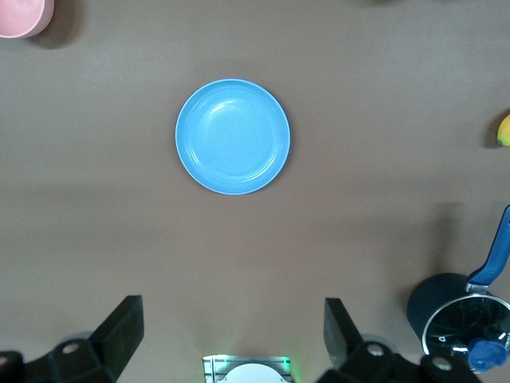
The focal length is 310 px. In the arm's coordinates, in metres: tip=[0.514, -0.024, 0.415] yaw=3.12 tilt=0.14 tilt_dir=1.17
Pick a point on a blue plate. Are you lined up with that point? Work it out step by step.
Blue plate: pixel (233, 132)
Where the gripper would land: (260, 170)
Error right in the picture ≈ -0.048 m
Error up in the picture ≈ 0.069 m
Picture right, in the arm's axes = (cos(yaw), sin(yaw)) = (cos(3.12), sin(3.12)) = (-1.000, 0.022)
Picture up, in the arm's axes = (-sin(yaw), cos(yaw)) = (-0.022, -1.000)
Move = error right × picture right + error up × picture up = -0.048 × (-1.000, 0.022) + 0.069 × (-0.022, -1.000) = (0.046, -0.070) m
Goal = tip + move = (0.514, -0.024) + (0.046, -0.070) = (0.560, -0.094) m
Length of the move = √(0.046² + (-0.070)²) = 0.084 m
Lined up (within 0.02 m)? 0.084 ≥ 0.02, so no
